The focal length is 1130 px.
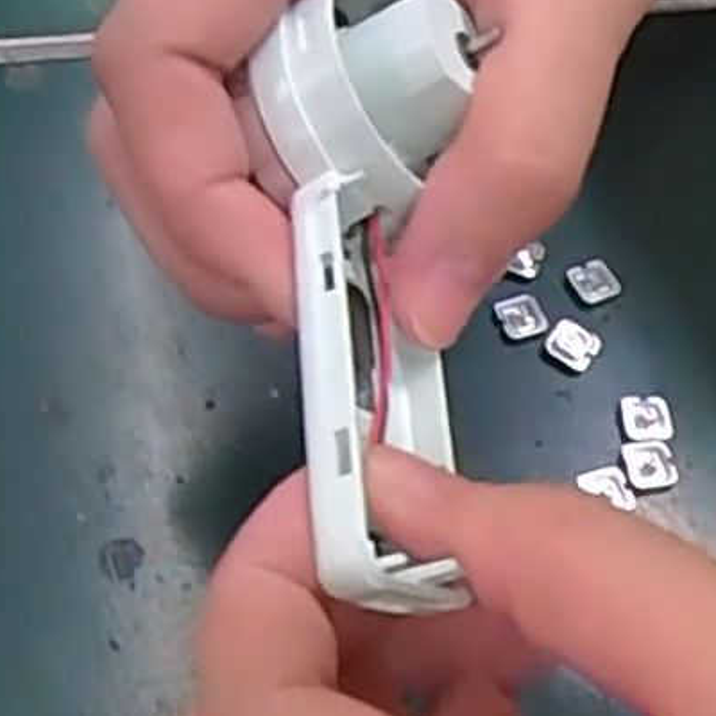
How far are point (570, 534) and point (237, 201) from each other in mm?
63

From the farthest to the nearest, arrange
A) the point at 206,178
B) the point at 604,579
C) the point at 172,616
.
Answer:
the point at 172,616 → the point at 206,178 → the point at 604,579

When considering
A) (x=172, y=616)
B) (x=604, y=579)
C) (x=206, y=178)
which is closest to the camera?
(x=604, y=579)

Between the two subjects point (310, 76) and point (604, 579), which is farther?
point (310, 76)

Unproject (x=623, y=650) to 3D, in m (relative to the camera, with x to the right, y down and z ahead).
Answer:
(0.029, 0.032, 0.126)

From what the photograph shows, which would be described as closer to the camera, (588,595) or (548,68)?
(588,595)

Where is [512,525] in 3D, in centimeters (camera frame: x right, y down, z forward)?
(1.8, 2.0, 13.5)

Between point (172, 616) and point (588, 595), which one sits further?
point (172, 616)

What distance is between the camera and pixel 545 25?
157mm

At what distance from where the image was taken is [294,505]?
0.142 metres

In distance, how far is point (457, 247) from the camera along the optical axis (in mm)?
157

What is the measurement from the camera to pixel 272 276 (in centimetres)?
15.3

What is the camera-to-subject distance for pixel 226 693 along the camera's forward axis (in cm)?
12.0

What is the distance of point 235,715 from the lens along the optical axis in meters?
0.117

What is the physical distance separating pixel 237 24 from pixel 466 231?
0.042 m

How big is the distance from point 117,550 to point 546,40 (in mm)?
124

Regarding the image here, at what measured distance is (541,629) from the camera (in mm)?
131

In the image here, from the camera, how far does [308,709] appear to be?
0.378ft

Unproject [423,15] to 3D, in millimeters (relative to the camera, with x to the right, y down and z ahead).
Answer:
(9, -50, 161)

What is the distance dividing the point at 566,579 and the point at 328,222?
56 millimetres

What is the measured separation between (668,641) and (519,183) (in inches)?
2.48

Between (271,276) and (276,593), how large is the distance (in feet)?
0.146

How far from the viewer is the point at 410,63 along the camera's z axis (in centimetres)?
15.9
